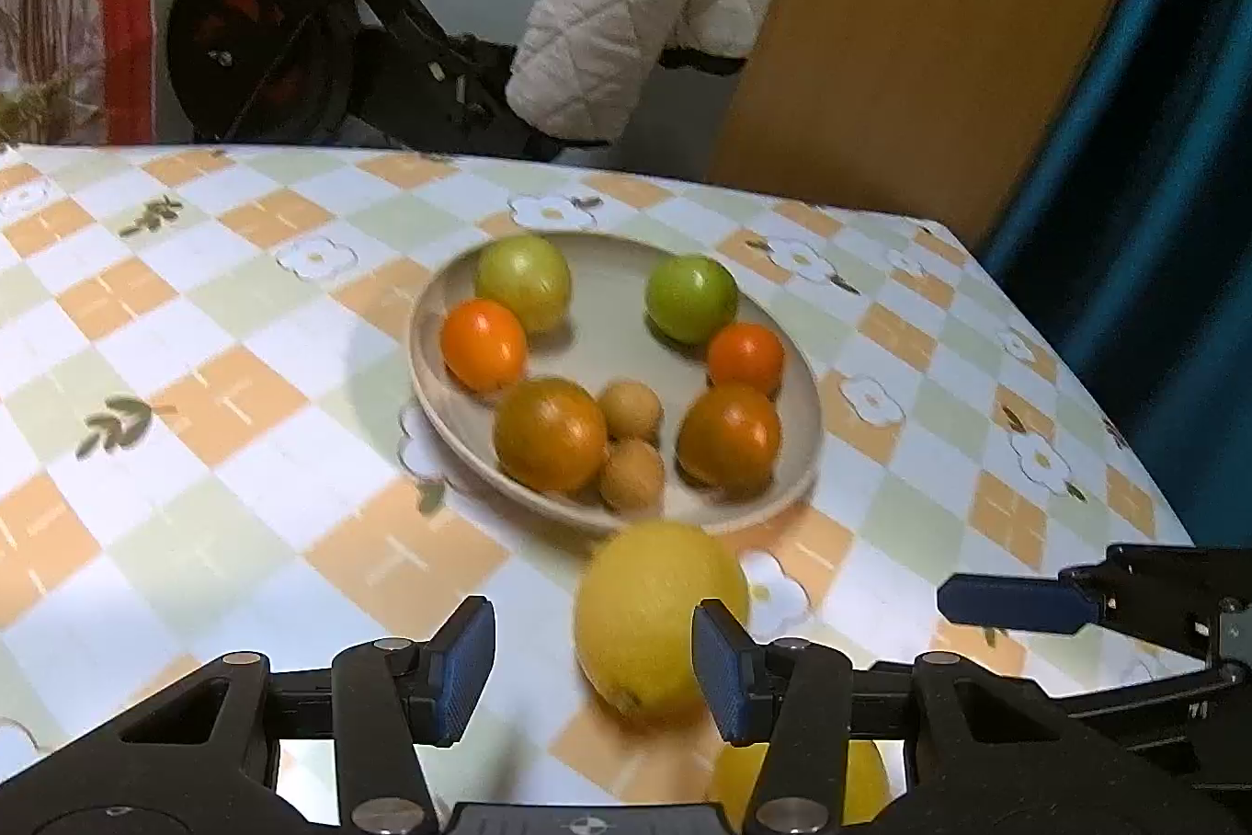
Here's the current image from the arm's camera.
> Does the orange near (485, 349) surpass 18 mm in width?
yes
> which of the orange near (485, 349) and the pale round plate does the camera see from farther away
the pale round plate
